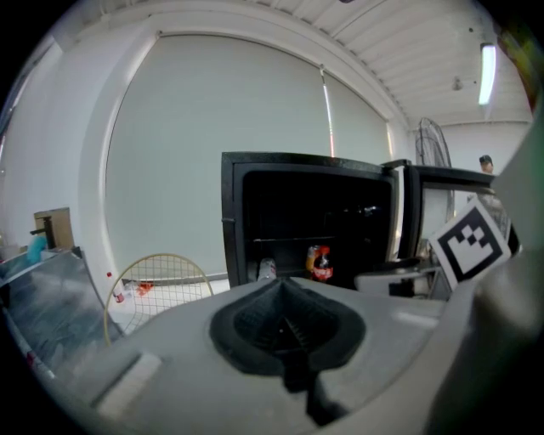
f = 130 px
Operator: Depth to the spot at <392, 183>, please. Round it. Tell me briefly.
Robot: Roughly 0.23 metres.
Operator: Estimate how far from the lens the spot at <252, 165> is. Round it. Answer in a sentence.
Robot: The spot at <252, 165> sits about 0.20 metres away.
Operator: What distance separates the spot at <319, 302> from the camera? Round it. Tell me briefly.
Robot: About 0.07 metres.
Operator: Is the spot at <232, 150> nearer to the camera than the spot at <360, 121>, or the other way round? Tell me briefly.
Robot: The spot at <232, 150>.
Operator: what is distance of the spot at <394, 248> to the camera
Round it. Answer in a sentence.
Robot: It's about 0.25 metres away.
Operator: Please compute the straight-line distance between the spot at <338, 172> and the spot at <394, 248>. Round it. Tell me briefly.
Robot: About 0.24 metres.
Operator: Can you estimate how far the spot at <319, 302> is from the spot at <392, 183>? Round it. Tell me briefly.
Robot: Close to 0.31 metres.
